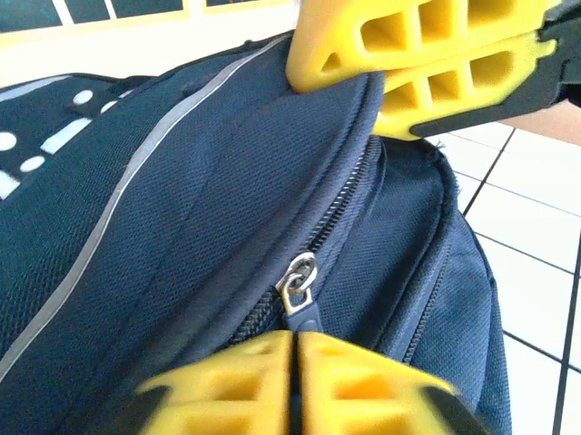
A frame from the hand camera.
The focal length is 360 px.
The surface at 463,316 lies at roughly 121 millimetres from the camera.
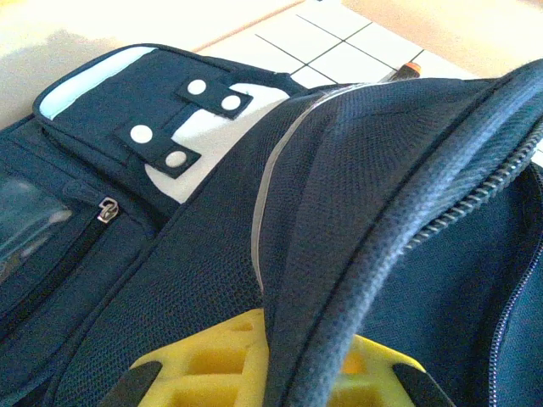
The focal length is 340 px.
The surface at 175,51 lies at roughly 283 millimetres from the camera.
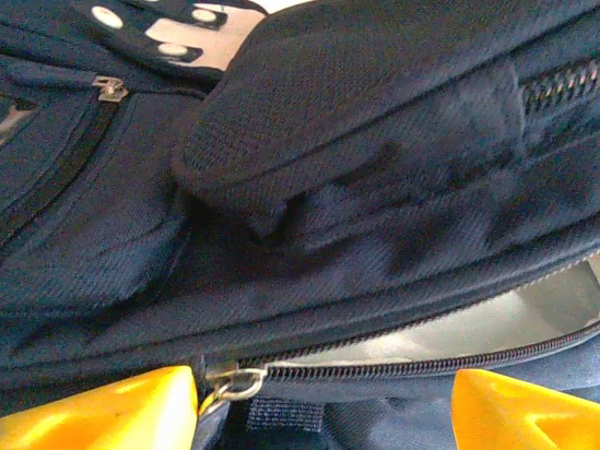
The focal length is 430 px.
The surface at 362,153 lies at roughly 93 millimetres from the camera.
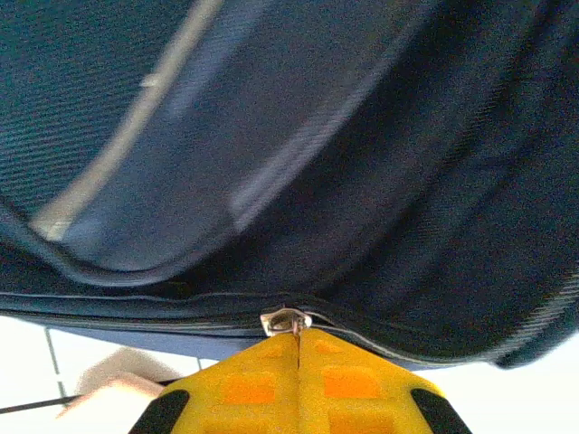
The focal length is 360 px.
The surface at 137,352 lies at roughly 215 millimetres from the camera.
